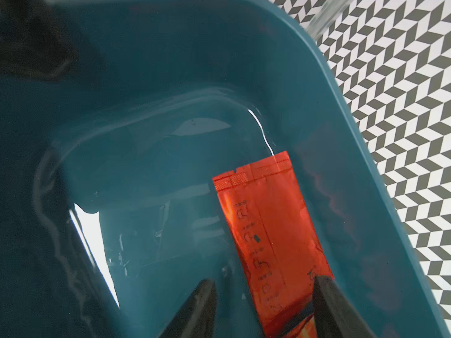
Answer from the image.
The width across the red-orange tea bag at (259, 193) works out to 5.2 centimeters.
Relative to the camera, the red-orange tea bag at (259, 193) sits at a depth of 13.4 centimeters.
